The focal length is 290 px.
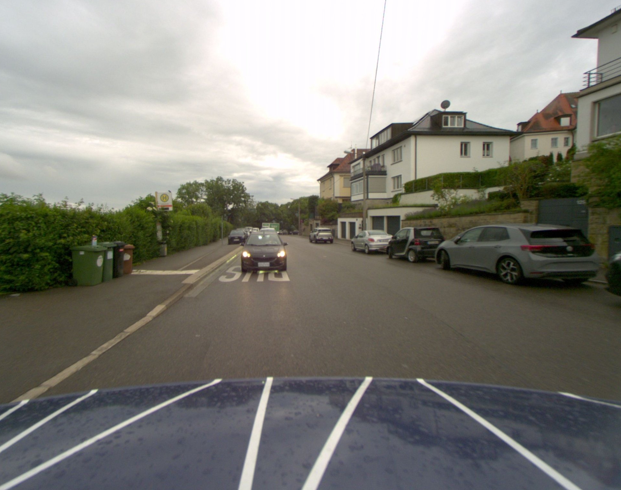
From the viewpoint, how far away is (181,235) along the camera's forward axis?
17020 mm

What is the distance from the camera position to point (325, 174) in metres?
65.8

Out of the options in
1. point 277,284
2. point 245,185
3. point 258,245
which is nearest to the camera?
point 277,284

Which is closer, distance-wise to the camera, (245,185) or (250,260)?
(250,260)

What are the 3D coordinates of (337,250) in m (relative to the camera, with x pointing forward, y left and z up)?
(20.91, -1.71, -0.32)

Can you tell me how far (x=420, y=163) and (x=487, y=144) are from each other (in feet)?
25.5

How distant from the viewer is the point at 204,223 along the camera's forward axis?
80.1ft

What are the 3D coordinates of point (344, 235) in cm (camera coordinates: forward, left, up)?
(3697, -381, 122)

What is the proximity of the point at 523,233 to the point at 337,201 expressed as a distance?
37908 mm

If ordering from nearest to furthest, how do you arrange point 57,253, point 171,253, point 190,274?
point 57,253, point 190,274, point 171,253

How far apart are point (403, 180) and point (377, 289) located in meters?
28.3

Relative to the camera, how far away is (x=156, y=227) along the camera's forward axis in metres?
13.3

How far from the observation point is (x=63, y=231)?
6.40 metres

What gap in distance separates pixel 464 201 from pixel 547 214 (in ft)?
17.4

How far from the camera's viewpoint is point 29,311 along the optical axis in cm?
493

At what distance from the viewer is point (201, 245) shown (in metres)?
23.3

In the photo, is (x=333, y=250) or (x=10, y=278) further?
(x=333, y=250)

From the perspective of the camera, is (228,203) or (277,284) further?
(228,203)

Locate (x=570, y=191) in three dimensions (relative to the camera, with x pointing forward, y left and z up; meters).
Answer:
(13.41, -10.35, 2.22)

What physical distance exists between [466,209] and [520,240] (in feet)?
30.6

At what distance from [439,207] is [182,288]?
16387mm

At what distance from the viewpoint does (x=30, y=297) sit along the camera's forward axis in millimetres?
5699

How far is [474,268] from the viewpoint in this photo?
937cm
